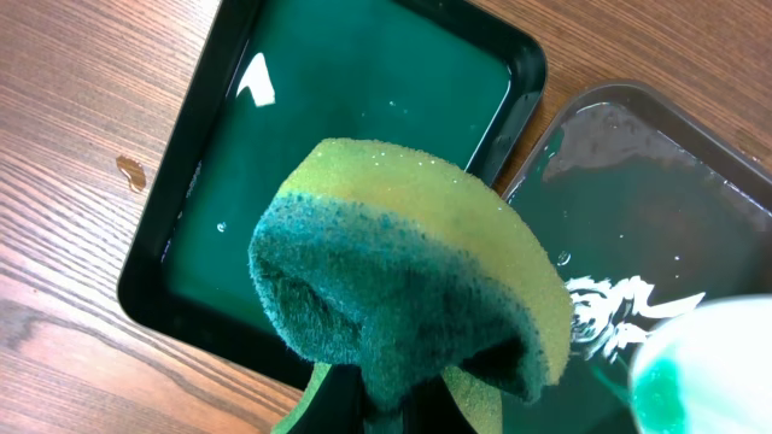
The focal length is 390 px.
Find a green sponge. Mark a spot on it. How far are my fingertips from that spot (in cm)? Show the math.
Where the fingertips would meet: at (383, 356), depth: about 9.5 cm
Green sponge: at (408, 283), depth: about 7.2 cm
Ahead = object depth - fingertip depth = 7.2 - 9.5 = -2.3 cm
Right of the fingertips: about 0.5 cm
Down from the fingertips: about -2.2 cm
Straight-line distance = sqrt(ahead^2 + right^2 + down^2) = sqrt((-2.3)^2 + 0.5^2 + (-2.2)^2) = 3.2 cm
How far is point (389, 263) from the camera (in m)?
0.071
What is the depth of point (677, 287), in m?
0.303
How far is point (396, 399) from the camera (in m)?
0.075
